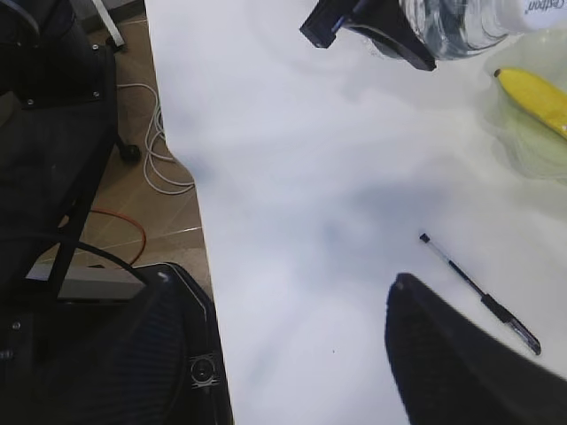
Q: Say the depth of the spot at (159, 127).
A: 144.0 cm.
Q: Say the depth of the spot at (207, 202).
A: 48.3 cm.
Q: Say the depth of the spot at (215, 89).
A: 54.8 cm.
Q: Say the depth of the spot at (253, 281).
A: 44.7 cm.
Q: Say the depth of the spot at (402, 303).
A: 10.4 cm.
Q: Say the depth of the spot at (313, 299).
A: 43.8 cm.
